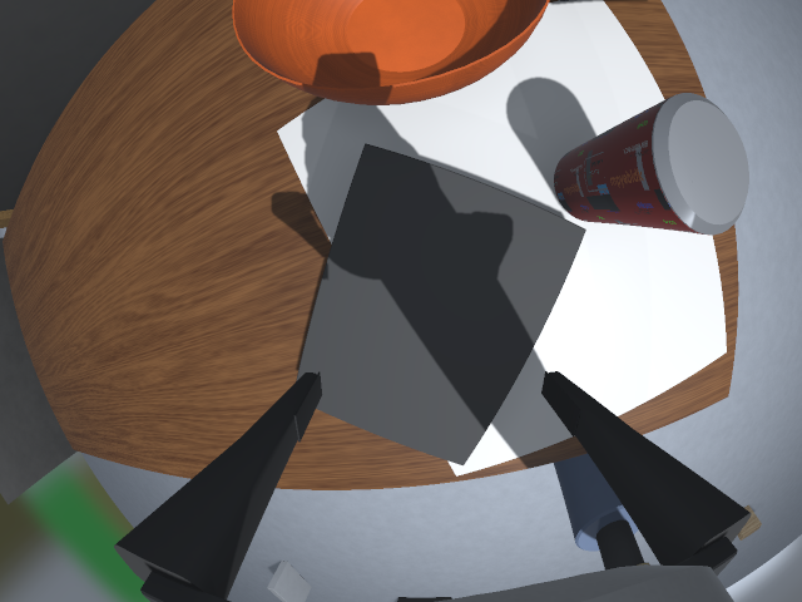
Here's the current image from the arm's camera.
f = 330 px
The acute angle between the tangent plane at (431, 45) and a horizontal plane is 0°.
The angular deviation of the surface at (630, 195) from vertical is 0°.
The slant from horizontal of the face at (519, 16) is 58°.
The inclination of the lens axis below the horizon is 72°.
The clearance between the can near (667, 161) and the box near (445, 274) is 0.007 meters.
